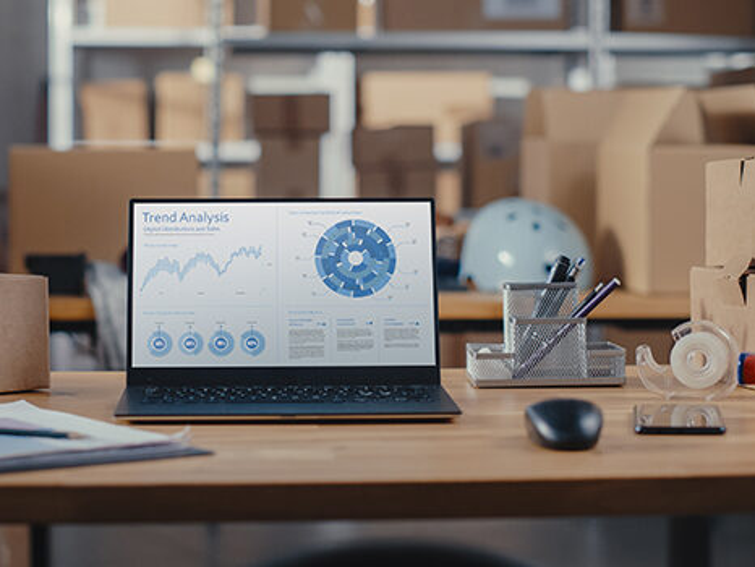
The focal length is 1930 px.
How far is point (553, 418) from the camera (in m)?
1.679
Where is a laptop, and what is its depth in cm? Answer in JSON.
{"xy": [281, 310], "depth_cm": 193.6}
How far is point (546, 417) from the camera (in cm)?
168.5
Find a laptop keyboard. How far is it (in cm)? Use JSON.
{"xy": [285, 392], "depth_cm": 188.8}
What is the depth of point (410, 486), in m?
1.564
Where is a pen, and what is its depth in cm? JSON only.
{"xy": [0, 430], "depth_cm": 169.2}
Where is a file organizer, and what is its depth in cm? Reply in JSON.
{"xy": [543, 344], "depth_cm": 201.3}
